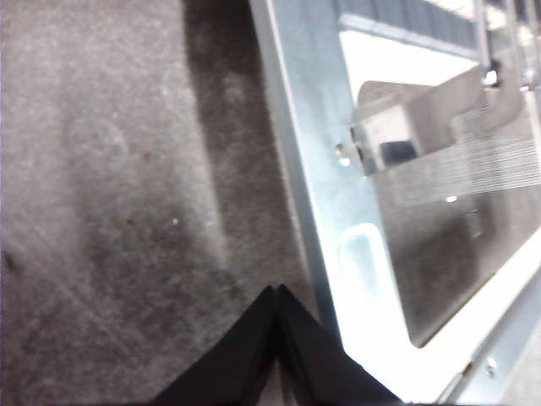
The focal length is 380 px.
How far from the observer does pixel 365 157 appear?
0.433ft

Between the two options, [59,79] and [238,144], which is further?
[238,144]

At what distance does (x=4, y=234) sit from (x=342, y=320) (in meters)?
0.09

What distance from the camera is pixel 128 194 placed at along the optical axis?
0.354 feet

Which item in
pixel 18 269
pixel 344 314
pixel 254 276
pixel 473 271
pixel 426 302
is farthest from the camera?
pixel 473 271

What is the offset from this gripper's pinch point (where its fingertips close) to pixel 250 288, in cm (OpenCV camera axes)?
(-1.0, 0.0, 1.1)

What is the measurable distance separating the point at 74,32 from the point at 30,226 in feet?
0.17

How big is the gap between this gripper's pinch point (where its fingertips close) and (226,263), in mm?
21

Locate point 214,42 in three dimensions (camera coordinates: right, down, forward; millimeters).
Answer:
(-22, -56, 135)

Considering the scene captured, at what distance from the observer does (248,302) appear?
0.433ft

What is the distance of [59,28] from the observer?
10.0cm

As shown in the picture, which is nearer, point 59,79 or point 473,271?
point 59,79

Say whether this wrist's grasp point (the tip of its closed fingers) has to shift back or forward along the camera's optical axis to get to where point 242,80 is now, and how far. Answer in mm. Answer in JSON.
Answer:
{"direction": "forward", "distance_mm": 19}

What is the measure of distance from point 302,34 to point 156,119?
0.05 metres

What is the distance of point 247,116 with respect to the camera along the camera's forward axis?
0.464 feet

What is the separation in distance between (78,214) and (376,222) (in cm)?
8.9

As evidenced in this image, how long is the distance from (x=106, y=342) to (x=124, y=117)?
0.201ft

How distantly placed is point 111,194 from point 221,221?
3.6 cm

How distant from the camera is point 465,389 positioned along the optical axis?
14.7 centimetres

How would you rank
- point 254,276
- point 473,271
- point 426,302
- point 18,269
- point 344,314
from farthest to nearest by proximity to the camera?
point 473,271 → point 426,302 → point 254,276 → point 344,314 → point 18,269

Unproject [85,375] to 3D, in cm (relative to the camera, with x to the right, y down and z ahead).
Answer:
(-4.7, 4.3, 9.5)

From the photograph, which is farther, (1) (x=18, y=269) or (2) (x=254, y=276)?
(2) (x=254, y=276)

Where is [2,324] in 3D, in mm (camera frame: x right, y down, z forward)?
(-61, 27, 85)

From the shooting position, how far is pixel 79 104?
102 mm

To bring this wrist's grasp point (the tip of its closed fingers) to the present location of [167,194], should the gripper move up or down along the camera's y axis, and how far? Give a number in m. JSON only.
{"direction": "up", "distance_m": 0.032}

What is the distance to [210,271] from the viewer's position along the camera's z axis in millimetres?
123

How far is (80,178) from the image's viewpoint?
100 millimetres
